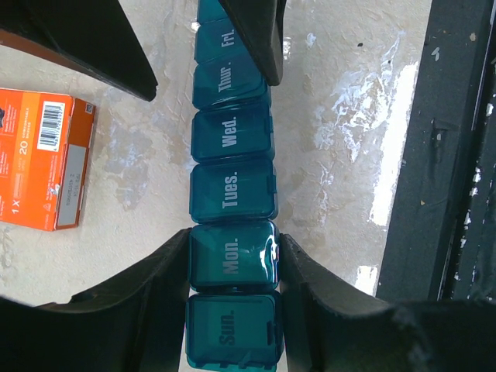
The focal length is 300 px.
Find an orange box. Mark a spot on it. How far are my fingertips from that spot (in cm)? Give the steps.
Where the fingertips would meet: pixel (236, 238), depth ≈ 14.8 cm
Orange box: pixel (45, 127), depth ≈ 21.5 cm
Ahead = object depth - fingertip depth = 21.5 - 14.8 = 6.7 cm
Right of the fingertips ≈ -14.1 cm
Down from the fingertips ≈ -6.8 cm
Total distance = √(ahead² + right² + down²) = √(6.7² + (-14.1)² + (-6.8)²) = 17.0 cm
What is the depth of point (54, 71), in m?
0.243
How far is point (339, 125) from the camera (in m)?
0.198
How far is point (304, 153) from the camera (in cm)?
20.3
